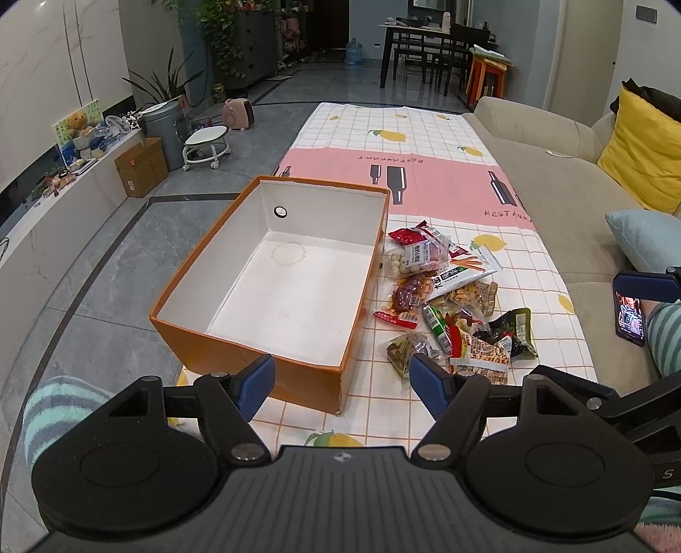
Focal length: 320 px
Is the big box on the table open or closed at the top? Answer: It is open at the top.
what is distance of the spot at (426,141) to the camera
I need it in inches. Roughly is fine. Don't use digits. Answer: thirty-three inches
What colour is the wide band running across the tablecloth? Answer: The band is pink.
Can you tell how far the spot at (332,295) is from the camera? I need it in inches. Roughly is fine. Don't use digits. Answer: eighteen inches
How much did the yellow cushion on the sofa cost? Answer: I can't tell the cushion's price from the photo.
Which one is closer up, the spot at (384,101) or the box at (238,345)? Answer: the box at (238,345)
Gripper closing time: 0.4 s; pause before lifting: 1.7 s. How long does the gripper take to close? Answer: 0.4 s
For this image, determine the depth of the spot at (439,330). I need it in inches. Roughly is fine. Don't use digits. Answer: fifteen inches
